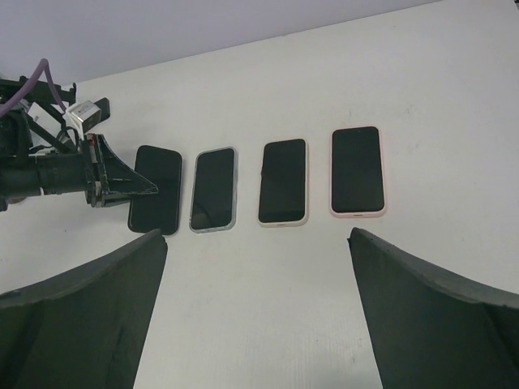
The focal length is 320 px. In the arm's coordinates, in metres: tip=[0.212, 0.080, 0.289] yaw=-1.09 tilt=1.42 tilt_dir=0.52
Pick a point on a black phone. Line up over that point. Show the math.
Black phone: pixel (213, 207)
Spot straight below the gripper: (325, 325)
Error right in the image: about -0.154 m
Error up in the image: about 0.181 m
Image right, in the arm's axes = (cos(yaw), sin(yaw)) = (cos(-1.09), sin(-1.09)) = (0.462, -0.887)
Image up, in the arm's axes = (-sin(yaw), cos(yaw)) = (0.887, 0.462)
Move = error right * image right + error up * image up = -0.154 * (0.462, -0.887) + 0.181 * (0.887, 0.462) = (0.089, 0.220) m
New position = tip + move = (0.212, 0.080) + (0.089, 0.220) = (0.301, 0.300) m
Distance to move = sqrt(0.089^2 + 0.220^2) = 0.237 m
Lined up to begin with (within 0.02 m)? 0.237 >= 0.02, so no
